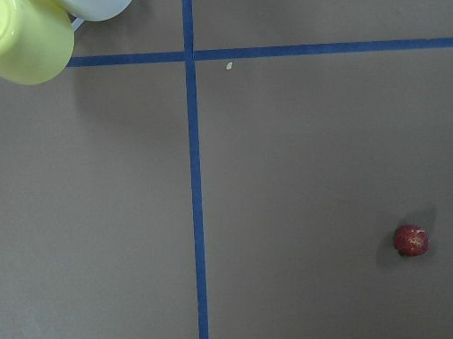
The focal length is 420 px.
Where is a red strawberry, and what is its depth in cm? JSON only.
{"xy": [412, 242], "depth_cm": 38.7}
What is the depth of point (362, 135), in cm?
41.2
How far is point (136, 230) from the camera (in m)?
0.424
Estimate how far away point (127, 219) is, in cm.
42.3
